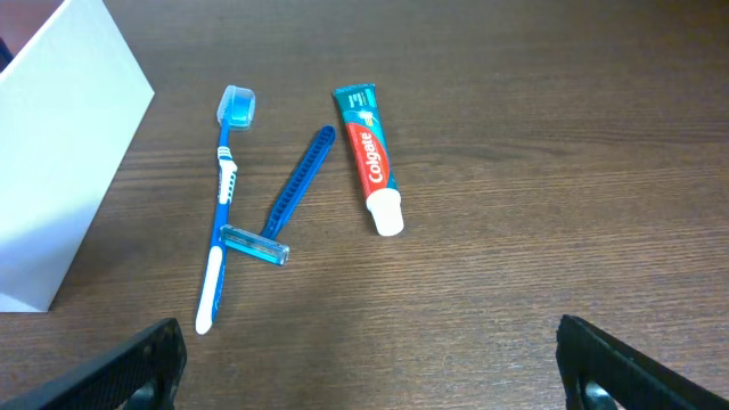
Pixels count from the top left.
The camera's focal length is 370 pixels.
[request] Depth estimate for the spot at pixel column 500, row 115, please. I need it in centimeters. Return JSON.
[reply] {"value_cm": 29.7}
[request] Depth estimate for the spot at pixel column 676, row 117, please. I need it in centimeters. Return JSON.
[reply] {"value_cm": 29.5}
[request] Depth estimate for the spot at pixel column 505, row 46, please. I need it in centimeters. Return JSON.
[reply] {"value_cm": 35.2}
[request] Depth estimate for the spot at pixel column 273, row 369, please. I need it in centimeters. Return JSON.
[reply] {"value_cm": 19.0}
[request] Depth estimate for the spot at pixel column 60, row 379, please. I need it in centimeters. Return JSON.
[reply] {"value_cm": 6.5}
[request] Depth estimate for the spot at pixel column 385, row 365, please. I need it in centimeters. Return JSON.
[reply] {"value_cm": 19.1}
